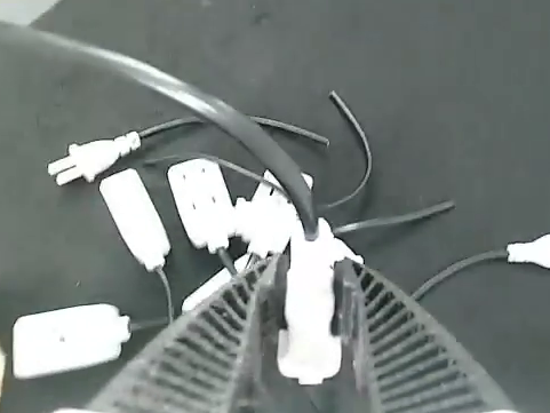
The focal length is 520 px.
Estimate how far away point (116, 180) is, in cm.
31.3
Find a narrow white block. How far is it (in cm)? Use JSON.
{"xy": [133, 216], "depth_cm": 30.5}
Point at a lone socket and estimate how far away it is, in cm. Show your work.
Pixel: (70, 339)
Endpoints: (64, 309), (76, 370)
Span in pixels = sqrt((76 - 64)^2 + (370 - 309)^2) = 62 px
Actual span ≈ 3.3 cm
Depth = focal length * actual span / span in pixels = 520 * 3.3 / 62 = 27.7 cm
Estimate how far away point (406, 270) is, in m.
0.327
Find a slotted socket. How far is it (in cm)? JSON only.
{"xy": [205, 203], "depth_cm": 31.1}
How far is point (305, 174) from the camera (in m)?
0.339
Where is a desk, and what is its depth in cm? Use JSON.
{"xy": [496, 58], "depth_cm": 38.2}
